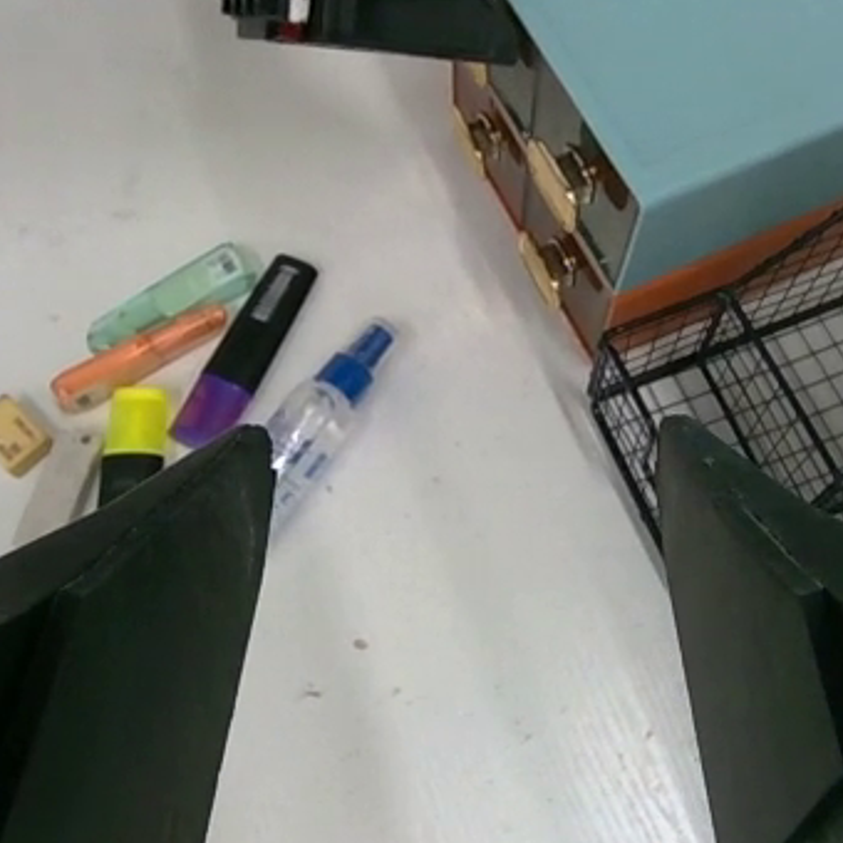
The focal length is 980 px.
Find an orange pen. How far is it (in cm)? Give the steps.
Position in the image: (137, 358)
Opposite edges: (58, 398), (227, 314)
Size in the image = sqrt((227 - 58)^2 + (398 - 314)^2) = 189 px
Physical size ≈ 8.3 cm
Distance = focal length * physical size / size in the image = 980 * 8.3 / 189 = 43.0 cm
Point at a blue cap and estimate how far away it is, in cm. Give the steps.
Position in the image: (348, 373)
Opposite edges: (337, 390), (383, 323)
Size in the image = sqrt((383 - 337)^2 + (390 - 323)^2) = 81 px
Physical size ≈ 3.9 cm
Distance = focal length * physical size / size in the image = 980 * 3.9 / 81 = 47.2 cm
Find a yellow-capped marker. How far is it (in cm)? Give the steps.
Position in the image: (137, 420)
Opposite edges: (105, 446), (167, 446)
Size in the image = 167 - 105 = 62 px
Physical size ≈ 2.7 cm
Distance = focal length * physical size / size in the image = 980 * 2.7 / 62 = 42.7 cm
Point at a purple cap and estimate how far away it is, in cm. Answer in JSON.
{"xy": [214, 407], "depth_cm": 44.4}
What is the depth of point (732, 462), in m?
0.123
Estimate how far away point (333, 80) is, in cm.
54.7
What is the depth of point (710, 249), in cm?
39.9
